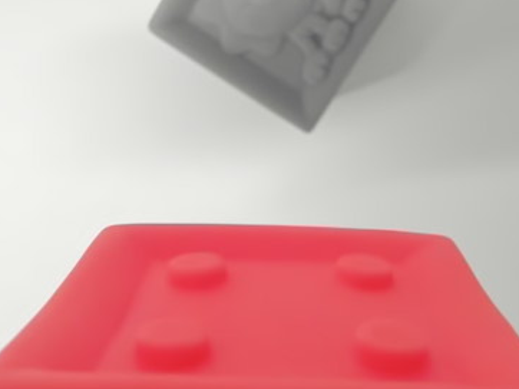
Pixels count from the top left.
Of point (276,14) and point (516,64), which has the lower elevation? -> point (516,64)
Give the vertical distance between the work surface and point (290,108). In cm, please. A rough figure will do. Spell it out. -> five centimetres
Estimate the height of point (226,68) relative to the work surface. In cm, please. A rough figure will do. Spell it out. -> five centimetres
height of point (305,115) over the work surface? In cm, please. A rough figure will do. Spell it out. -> five centimetres
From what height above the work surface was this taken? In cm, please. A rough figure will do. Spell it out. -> twenty-six centimetres
